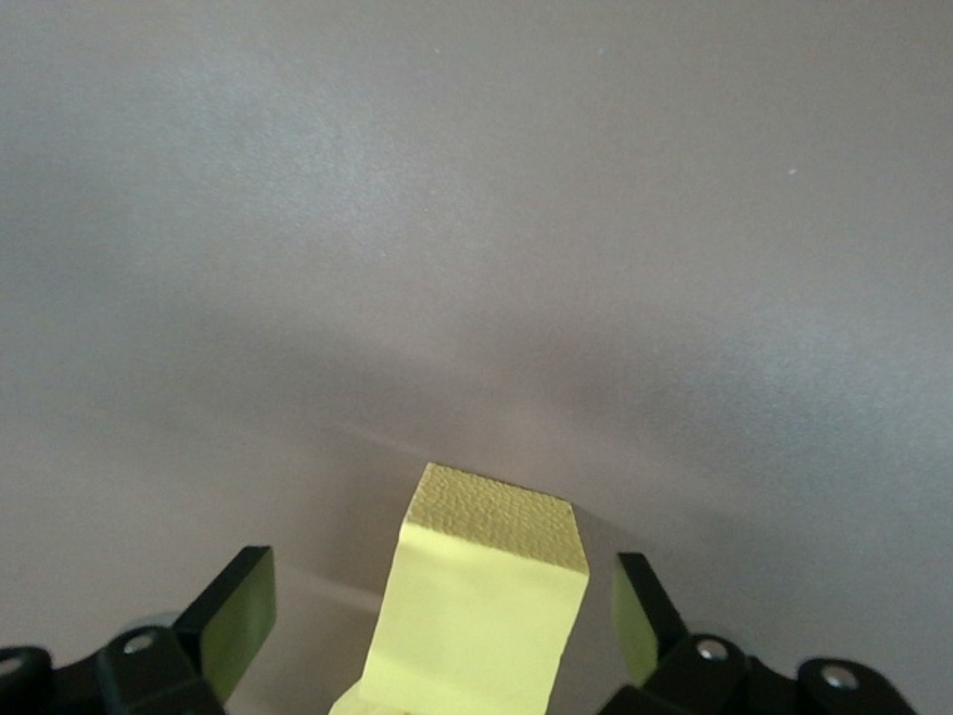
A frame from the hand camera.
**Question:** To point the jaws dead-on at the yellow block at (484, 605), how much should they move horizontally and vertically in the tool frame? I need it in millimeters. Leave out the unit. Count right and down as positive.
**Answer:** [11, 13]

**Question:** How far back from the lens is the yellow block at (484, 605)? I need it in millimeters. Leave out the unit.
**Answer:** 178

